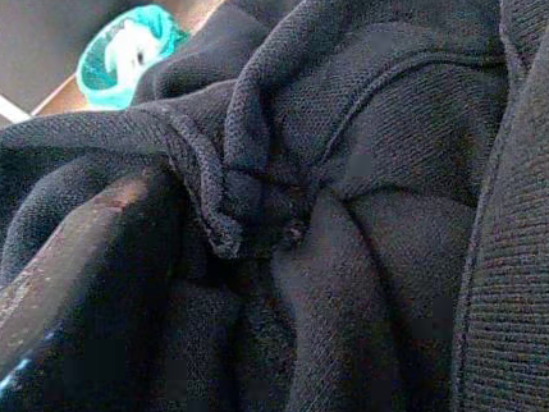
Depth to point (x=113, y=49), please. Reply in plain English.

I'd estimate 114.7 cm.

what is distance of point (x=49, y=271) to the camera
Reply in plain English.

Around 6.5 cm.

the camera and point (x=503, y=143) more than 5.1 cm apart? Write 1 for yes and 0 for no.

1

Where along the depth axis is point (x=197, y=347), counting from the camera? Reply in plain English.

It's 8.3 cm away.

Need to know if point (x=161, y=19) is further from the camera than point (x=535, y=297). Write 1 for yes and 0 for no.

1

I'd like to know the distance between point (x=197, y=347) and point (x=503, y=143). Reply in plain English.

They're about 5.7 cm apart.

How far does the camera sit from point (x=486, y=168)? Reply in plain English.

I'd estimate 8.3 cm.

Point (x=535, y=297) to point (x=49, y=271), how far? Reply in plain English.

Just about 6.0 cm.

